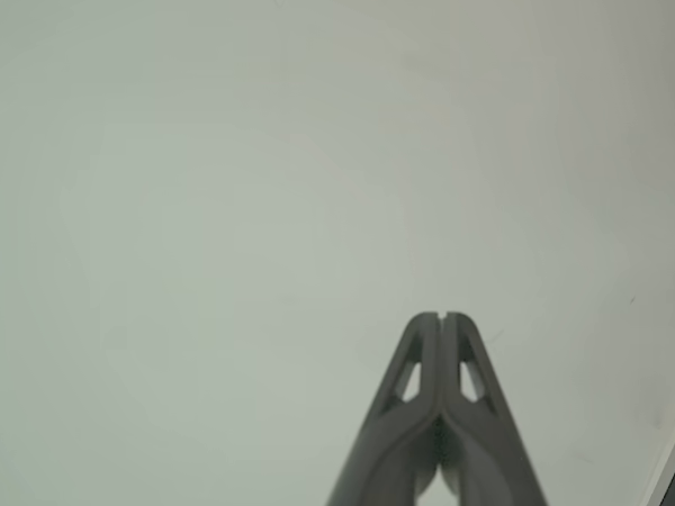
estimated depth of the spot at pixel (405, 57): 53.0 cm.
the spot at pixel (18, 421) camera depth: 79.4 cm.
estimated depth of the spot at pixel (412, 228): 61.0 cm.
distance camera to the spot at pixel (96, 197): 63.5 cm.
the spot at pixel (181, 470) depth estimate: 82.9 cm.
measured depth of the spot at pixel (431, 124): 55.5 cm.
